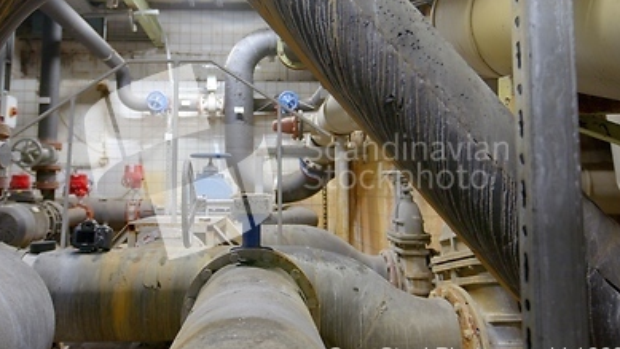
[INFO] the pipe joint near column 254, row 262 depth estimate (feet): 6.1
